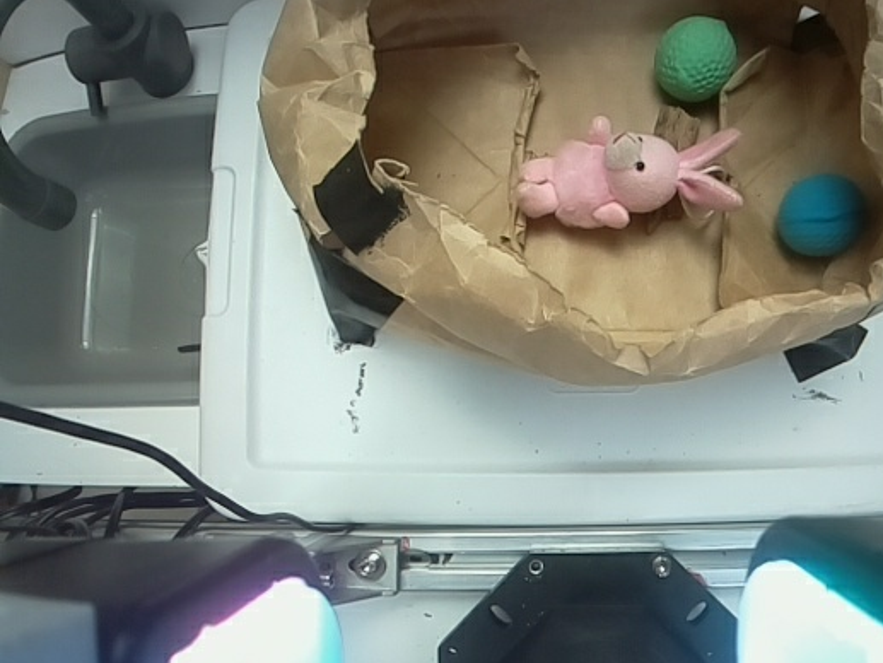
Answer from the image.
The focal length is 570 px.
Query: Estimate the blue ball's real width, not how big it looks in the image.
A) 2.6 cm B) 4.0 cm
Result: B)
